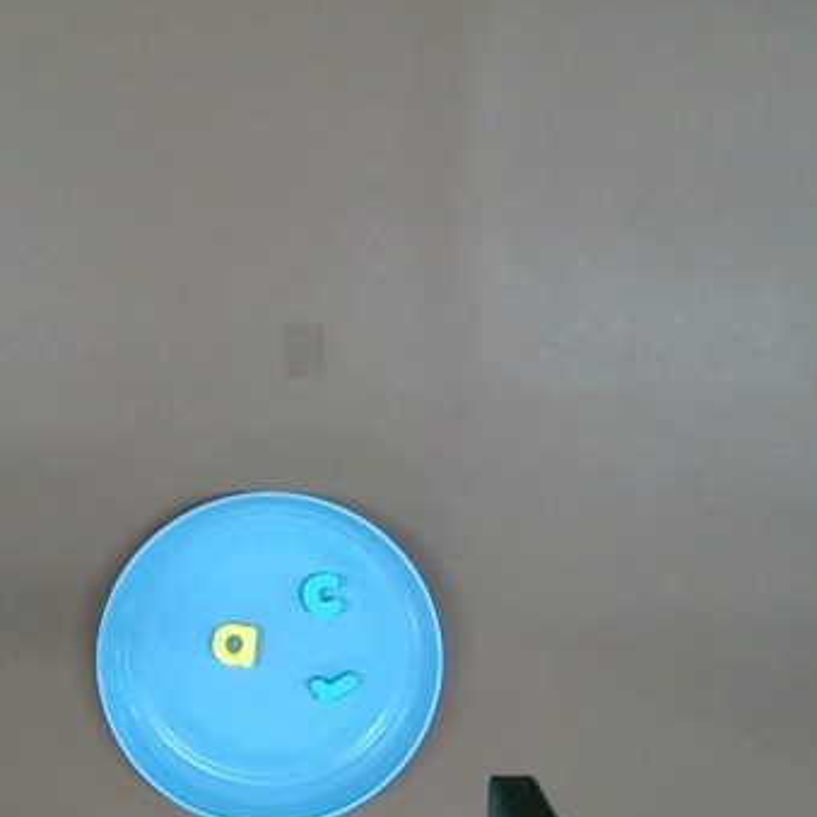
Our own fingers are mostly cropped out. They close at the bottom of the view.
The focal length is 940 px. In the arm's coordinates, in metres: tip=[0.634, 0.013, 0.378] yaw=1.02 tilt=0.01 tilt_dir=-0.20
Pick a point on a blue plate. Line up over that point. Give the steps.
Blue plate: pixel (273, 630)
Where the gripper would land: (258, 497)
Gap right in the image ≈ 0.007 m
Gap up in the image ≈ -0.082 m
Image right, in the arm's axes = (cos(yaw), sin(yaw)) = (cos(1.02), sin(1.02)) = (0.523, 0.852)
Image up, in the arm's axes = (-sin(yaw), cos(yaw)) = (-0.852, 0.523)
Move = gap right × image right + gap up × image up = 0.007 × (0.523, 0.852) + (-0.082) × (-0.852, 0.523) = (0.074, -0.037) m
Target = tip + move = (0.634, 0.013) + (0.074, -0.037) = (0.708, -0.024) m
Length of the move = √(0.074² + (-0.037)²) = 0.083 m
Lined up to begin with (within 0.02 m)? 0.083 ≥ 0.02, so no
